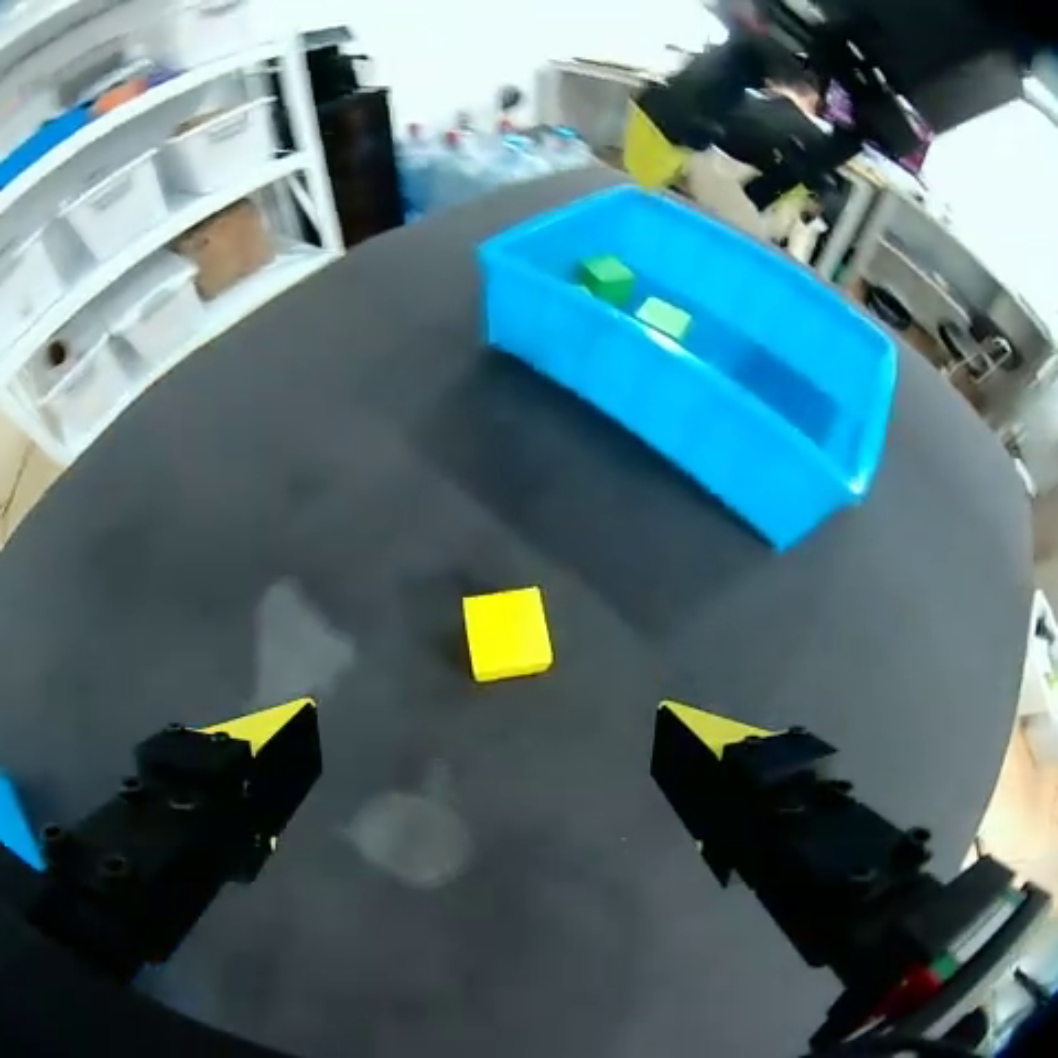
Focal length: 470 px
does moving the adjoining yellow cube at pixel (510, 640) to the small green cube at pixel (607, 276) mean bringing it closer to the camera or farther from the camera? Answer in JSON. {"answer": "farther"}
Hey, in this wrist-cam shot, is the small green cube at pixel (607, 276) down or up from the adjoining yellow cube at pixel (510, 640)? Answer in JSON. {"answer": "up"}
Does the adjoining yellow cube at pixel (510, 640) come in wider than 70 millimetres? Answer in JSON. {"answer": false}
